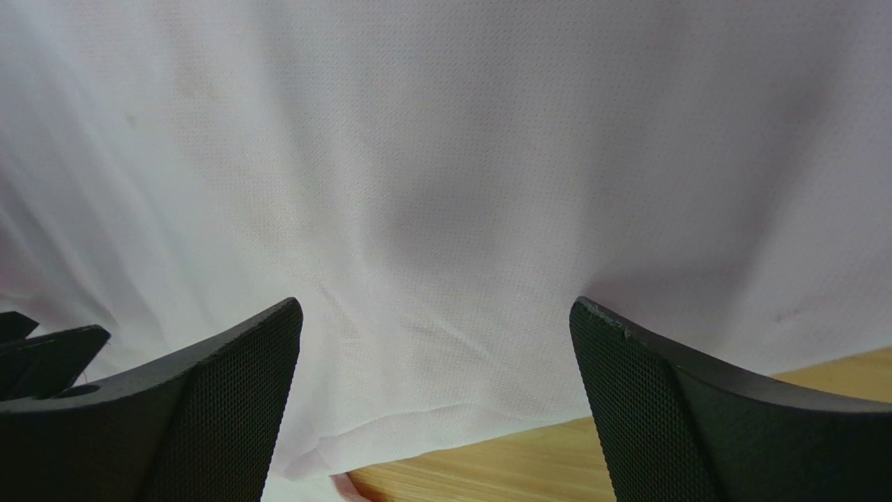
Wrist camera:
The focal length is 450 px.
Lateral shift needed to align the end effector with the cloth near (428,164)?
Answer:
left: 3mm
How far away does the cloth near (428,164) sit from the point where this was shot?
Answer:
150mm
